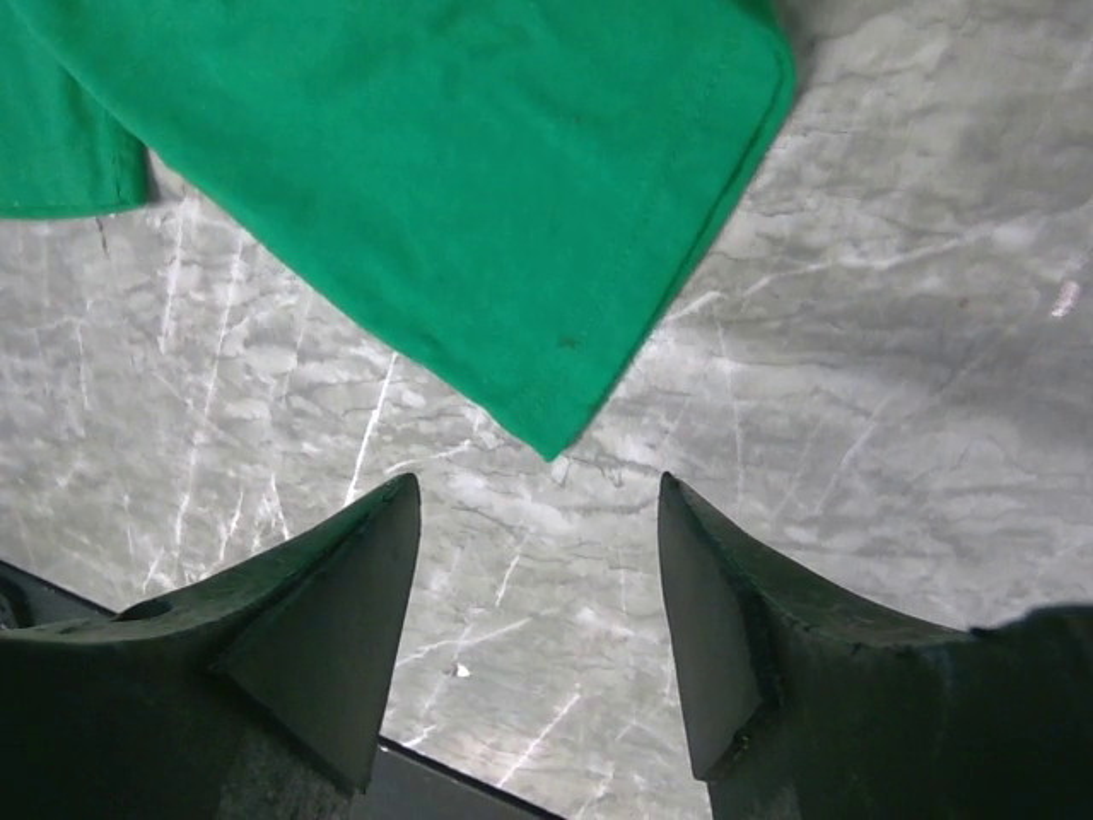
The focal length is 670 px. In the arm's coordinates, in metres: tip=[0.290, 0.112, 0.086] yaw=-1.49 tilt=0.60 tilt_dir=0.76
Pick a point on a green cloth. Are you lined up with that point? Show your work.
Green cloth: pixel (499, 178)
Spot straight below the gripper: (637, 376)
Error right in the picture ≈ -0.045 m
Error up in the picture ≈ 0.058 m
Picture right, in the arm's axes = (cos(yaw), sin(yaw)) = (cos(-1.49), sin(-1.49)) = (0.081, -0.997)
Picture up, in the arm's axes = (-sin(yaw), cos(yaw)) = (0.997, 0.081)
Move = error right · picture right + error up · picture up = -0.045 · (0.081, -0.997) + 0.058 · (0.997, 0.081) = (0.054, 0.050) m
Target = tip + move = (0.290, 0.112) + (0.054, 0.050) = (0.344, 0.162) m
Length of the move = √(0.054² + 0.050²) = 0.074 m
Lined up (within 0.02 m)? 0.074 ≥ 0.02, so no
